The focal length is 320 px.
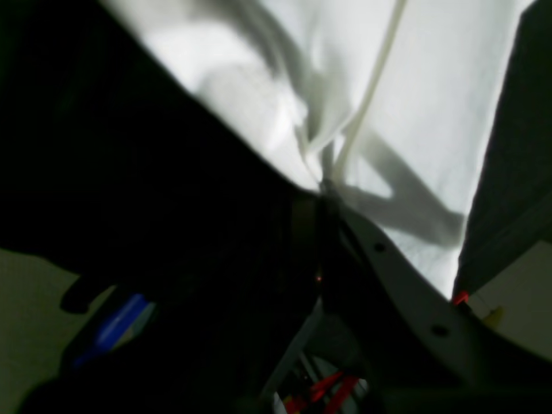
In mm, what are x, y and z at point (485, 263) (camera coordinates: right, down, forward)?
(243, 65, 339)

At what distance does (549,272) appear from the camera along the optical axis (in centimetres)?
135.4

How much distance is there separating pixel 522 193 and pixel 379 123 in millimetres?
234

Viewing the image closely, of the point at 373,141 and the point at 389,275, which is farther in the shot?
the point at 373,141

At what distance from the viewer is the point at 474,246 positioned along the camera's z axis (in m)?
0.290

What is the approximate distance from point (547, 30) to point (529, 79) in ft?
0.085

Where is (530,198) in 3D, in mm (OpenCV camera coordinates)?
(248, -9, 279)

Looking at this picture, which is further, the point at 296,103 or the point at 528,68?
the point at 528,68

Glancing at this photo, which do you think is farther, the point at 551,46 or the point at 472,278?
the point at 472,278

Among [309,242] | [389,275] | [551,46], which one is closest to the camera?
[389,275]

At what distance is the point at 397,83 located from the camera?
11.8 cm

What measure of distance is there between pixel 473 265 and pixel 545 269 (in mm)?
1522

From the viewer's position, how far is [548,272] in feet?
4.451

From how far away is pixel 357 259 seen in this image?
78 mm

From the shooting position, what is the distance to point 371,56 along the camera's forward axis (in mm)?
110

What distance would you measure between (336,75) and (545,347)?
1.675m

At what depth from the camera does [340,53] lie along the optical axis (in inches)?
4.14

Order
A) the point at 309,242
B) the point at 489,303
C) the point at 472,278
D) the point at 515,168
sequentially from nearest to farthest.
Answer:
the point at 309,242, the point at 515,168, the point at 472,278, the point at 489,303

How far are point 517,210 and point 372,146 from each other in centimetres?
25.7

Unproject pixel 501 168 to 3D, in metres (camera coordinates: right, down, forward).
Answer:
(0.168, -0.029, 0.216)

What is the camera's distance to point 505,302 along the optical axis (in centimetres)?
135.3

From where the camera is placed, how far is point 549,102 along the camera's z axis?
18.9cm
